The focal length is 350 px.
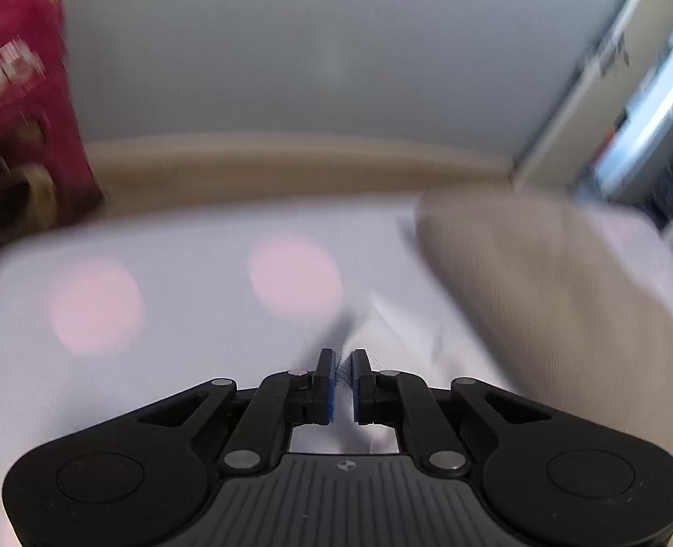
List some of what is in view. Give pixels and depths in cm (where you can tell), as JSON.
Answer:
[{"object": "folded beige garment", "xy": [555, 280], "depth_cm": 25.0}, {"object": "red bag", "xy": [16, 102]}]

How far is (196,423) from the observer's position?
0.071 metres

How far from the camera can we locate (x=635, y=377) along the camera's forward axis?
0.196 metres

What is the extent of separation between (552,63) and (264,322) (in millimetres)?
1722

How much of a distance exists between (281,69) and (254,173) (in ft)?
1.252

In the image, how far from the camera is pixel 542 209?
289 mm

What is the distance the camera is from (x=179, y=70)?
0.838 metres

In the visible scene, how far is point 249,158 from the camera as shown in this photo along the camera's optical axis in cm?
120.3

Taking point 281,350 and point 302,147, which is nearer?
point 281,350

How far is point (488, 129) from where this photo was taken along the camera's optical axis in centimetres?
147.6

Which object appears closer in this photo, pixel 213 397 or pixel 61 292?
pixel 213 397

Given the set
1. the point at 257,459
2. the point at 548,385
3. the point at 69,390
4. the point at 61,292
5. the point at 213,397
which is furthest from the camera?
the point at 548,385

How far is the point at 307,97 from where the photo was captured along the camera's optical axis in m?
1.100

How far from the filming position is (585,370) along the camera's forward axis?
8.62 inches

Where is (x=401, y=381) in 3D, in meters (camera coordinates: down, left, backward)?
(0.033, -0.019, -0.100)

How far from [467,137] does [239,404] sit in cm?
169.2

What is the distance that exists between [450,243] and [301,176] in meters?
1.049

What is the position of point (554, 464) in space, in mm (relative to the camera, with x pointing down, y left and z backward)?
(38, -43, -51)
